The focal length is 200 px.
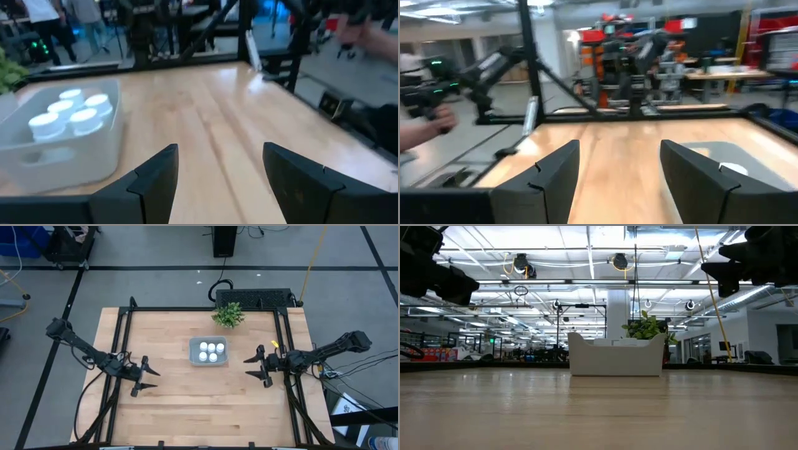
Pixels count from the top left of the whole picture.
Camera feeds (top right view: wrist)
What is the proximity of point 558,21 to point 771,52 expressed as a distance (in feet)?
14.21

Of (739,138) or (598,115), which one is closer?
(739,138)

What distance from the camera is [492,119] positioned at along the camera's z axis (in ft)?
2.60

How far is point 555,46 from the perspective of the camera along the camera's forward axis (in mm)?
5082

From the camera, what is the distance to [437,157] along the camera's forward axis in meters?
2.32

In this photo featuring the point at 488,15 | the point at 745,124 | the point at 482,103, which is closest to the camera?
the point at 745,124

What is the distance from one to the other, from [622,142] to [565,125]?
249 mm

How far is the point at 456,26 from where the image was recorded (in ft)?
15.35

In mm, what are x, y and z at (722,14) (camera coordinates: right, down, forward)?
(2395, -1923, 3897)

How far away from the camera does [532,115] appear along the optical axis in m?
0.70

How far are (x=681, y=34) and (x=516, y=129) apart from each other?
1898 mm

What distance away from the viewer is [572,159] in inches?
3.41

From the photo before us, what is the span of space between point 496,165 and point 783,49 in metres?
2.74

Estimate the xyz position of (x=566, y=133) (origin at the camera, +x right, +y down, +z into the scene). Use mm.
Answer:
(-109, 66, 655)

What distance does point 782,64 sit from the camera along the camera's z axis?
206.0 centimetres

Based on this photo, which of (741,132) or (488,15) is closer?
(741,132)

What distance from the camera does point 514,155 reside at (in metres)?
0.53
